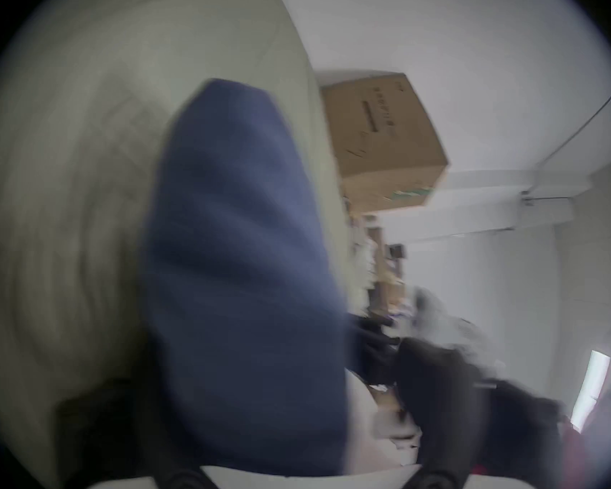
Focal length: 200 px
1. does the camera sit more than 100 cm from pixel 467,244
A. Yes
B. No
A.
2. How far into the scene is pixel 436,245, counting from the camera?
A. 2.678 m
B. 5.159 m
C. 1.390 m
A.
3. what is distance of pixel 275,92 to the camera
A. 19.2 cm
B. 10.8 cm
A.
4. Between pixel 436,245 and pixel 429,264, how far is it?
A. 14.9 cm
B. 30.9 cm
B.
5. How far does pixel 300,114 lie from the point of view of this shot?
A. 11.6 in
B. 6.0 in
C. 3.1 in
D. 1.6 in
A.
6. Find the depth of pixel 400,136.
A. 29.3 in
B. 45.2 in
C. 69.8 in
A.
